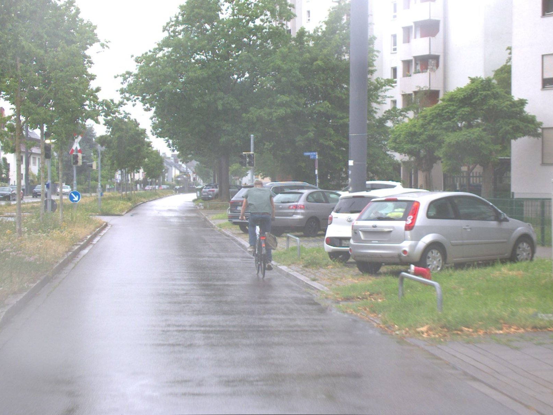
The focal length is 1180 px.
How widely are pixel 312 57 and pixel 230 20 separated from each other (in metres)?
5.77

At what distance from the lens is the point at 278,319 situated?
20087 millimetres

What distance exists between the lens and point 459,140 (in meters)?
43.1

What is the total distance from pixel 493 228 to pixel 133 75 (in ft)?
200

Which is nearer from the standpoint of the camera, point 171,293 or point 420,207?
point 171,293

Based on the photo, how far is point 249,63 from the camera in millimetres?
73591

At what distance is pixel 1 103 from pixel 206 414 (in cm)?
1219

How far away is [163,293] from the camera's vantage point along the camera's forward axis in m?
16.4

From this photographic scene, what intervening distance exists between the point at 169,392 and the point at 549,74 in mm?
38516

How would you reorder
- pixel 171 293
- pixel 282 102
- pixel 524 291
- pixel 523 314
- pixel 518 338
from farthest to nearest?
pixel 282 102
pixel 171 293
pixel 524 291
pixel 523 314
pixel 518 338

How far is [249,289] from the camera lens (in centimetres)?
1711

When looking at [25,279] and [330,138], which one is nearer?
[25,279]

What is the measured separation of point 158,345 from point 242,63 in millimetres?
63581

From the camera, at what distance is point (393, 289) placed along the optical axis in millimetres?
17145

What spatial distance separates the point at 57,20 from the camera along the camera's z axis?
29431 millimetres

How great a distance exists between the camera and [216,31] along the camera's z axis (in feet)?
249

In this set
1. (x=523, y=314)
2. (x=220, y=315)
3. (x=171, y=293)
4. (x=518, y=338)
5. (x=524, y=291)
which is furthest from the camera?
(x=171, y=293)

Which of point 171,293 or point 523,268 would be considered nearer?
point 171,293

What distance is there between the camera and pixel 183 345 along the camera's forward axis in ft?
36.7

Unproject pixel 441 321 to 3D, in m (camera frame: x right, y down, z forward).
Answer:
(1.76, 1.21, 12.61)

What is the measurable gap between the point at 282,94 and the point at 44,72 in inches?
1934

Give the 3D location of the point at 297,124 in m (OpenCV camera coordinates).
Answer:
(1.29, -5.20, 74.77)

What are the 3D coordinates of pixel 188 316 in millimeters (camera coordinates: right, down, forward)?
(-1007, 1234, 13550)
